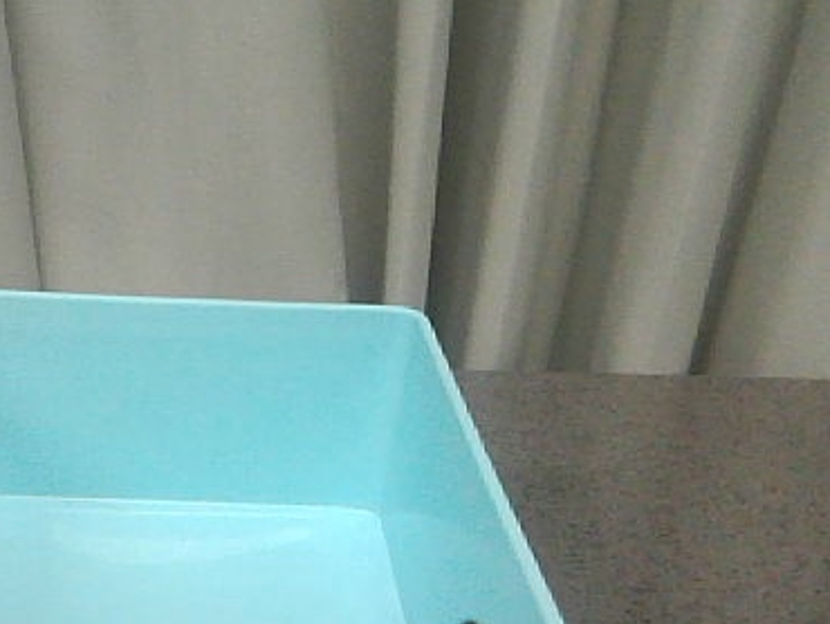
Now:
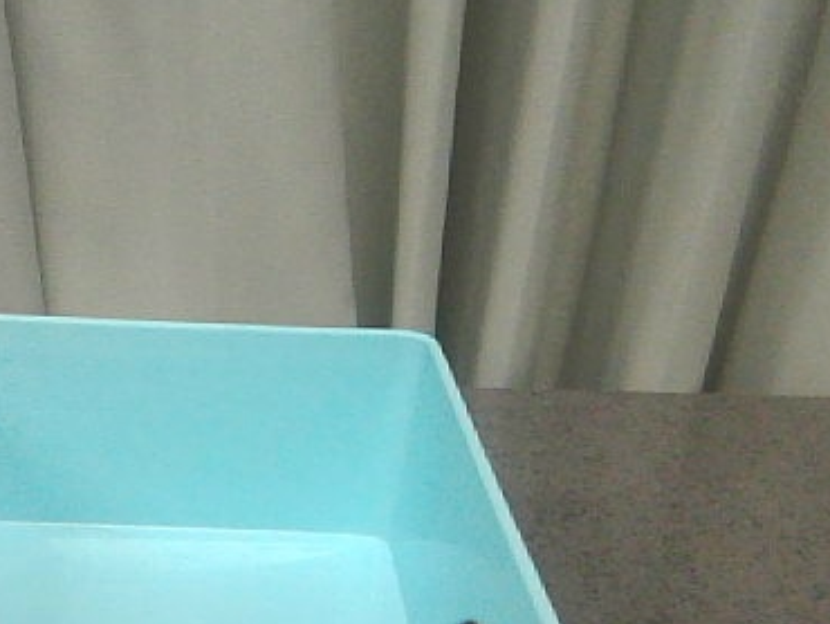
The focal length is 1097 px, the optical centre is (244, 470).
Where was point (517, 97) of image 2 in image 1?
[505, 84]
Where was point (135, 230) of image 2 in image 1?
[131, 215]
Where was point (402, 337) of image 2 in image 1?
[393, 314]
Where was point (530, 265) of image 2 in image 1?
[519, 251]
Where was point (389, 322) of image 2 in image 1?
[380, 301]
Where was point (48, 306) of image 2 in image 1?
[44, 286]
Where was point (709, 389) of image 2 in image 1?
[695, 371]
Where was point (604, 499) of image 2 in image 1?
[591, 476]
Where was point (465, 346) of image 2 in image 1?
[456, 329]
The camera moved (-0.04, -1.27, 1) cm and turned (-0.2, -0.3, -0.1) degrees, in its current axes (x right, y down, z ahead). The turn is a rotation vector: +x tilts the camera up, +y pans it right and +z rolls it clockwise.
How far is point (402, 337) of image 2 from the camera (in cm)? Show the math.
Same point in image 1: (393, 314)
Lens distortion: small
Corrected for the turn = (393, 314) rotated by (0.2, 0.3, 0.1) degrees = (399, 310)
Disparity in y = 310 − 337 = -27 px
Pixels from centre = 310 − 470 = -160 px
Depth = (focal length × move down − pixels from centre × move ahead) / disparity = (1097 × (-1.27) − (-160) × 1) / (-27) = (-1393.19 − (-160)) / (-27) = -1233.19 / (-27) = 45.7 cm
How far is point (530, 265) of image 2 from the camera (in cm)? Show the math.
Same point in image 1: (519, 251)
Lens distortion: small
Corrected for the turn = (519, 251) rotated by (0.2, 0.3, 0.1) degrees = (526, 247)
Disparity in y = 247 − 265 = -18 px
Pixels from centre = 247 − 470 = -223 px
Depth = (focal length × move down − pixels from centre × move ahead) / disparity = (1097 × (-1.27) − (-223) × 1) / (-18) = (-1393.19 − (-223)) / (-18) = -1170.19 / (-18) = 65.0 cm
